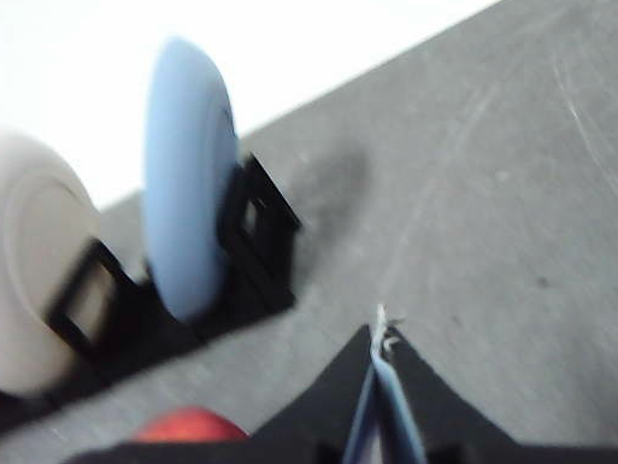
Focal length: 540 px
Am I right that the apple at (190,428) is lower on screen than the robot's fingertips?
yes
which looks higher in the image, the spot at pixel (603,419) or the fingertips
the fingertips
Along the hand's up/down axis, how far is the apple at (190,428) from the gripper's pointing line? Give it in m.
0.101 metres down
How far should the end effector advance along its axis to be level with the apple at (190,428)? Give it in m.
0.086 metres
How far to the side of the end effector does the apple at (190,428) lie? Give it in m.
0.086 metres to the left
